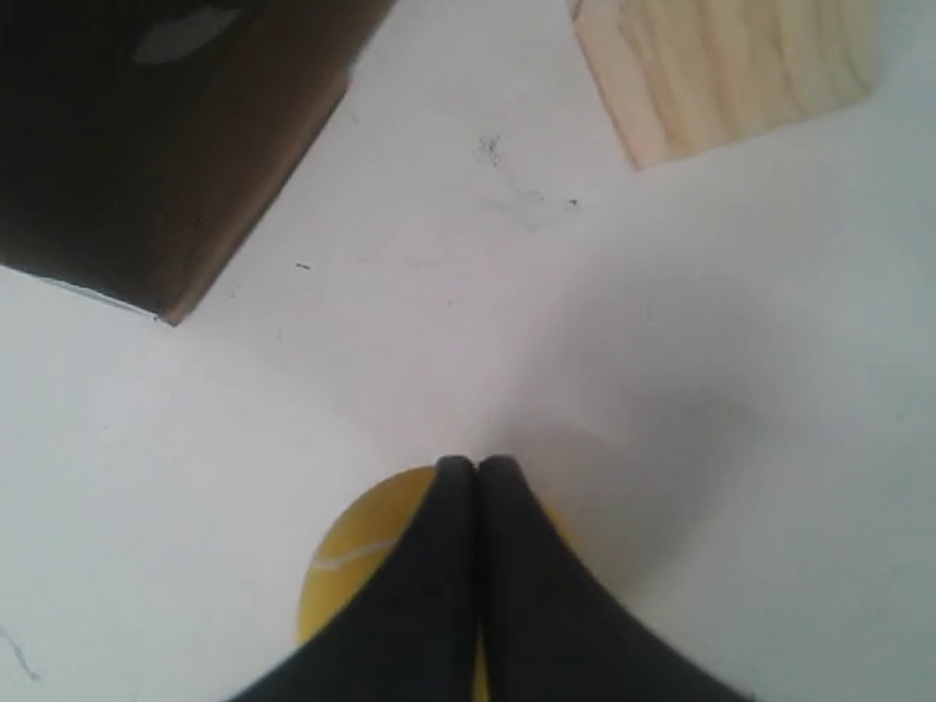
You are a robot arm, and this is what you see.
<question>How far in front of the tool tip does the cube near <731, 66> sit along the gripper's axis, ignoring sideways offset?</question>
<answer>7.2 cm.</answer>
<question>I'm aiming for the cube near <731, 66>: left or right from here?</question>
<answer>Right.</answer>
